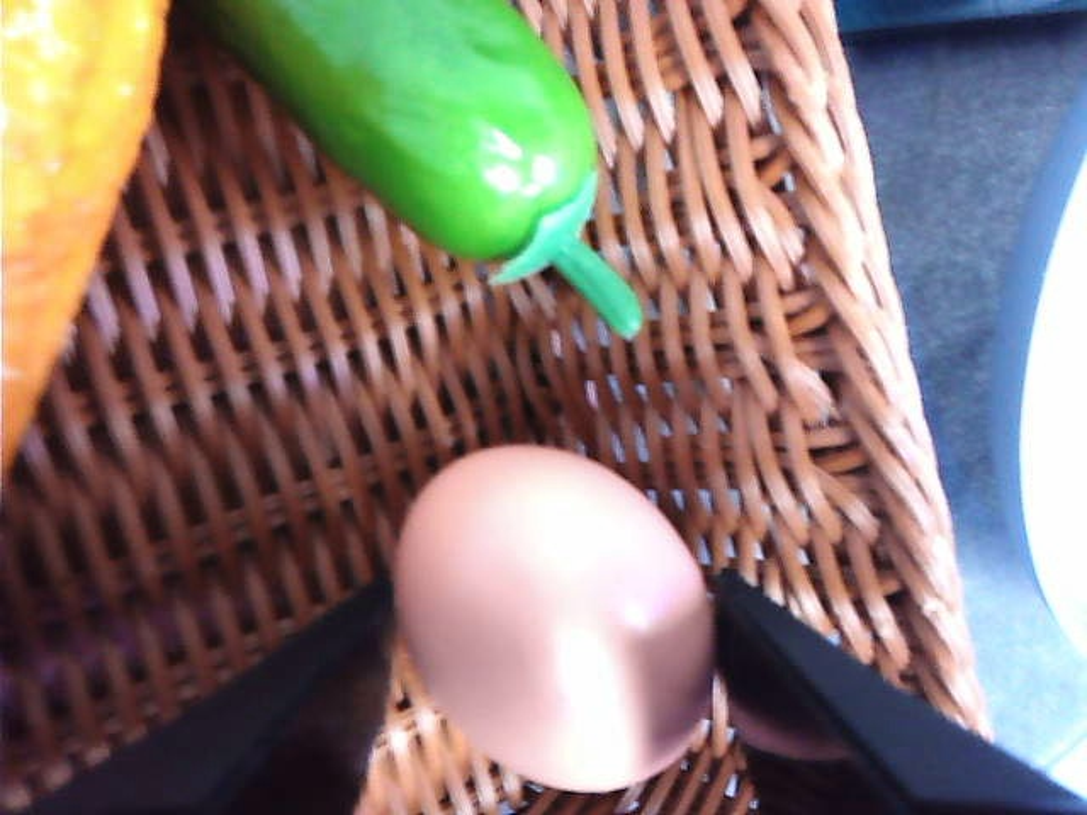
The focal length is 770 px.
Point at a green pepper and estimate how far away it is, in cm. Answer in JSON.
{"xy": [439, 101], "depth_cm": 9.8}
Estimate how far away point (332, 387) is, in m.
0.127
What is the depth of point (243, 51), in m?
0.104
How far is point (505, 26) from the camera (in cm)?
10.2
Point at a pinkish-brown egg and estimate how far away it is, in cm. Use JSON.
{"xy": [552, 603], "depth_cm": 10.1}
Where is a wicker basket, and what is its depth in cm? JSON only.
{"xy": [281, 360], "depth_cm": 12.3}
